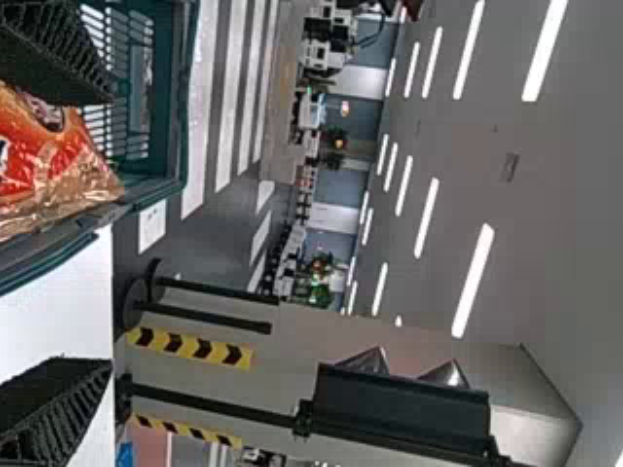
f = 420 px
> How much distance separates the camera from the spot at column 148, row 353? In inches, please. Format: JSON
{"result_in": 101.2}
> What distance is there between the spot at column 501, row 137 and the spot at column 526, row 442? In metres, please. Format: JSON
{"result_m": 2.890}
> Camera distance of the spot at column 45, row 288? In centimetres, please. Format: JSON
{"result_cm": 49.7}
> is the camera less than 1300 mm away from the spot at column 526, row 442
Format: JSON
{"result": false}
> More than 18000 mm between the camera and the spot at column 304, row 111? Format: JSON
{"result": false}
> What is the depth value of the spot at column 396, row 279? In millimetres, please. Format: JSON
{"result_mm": 7851}
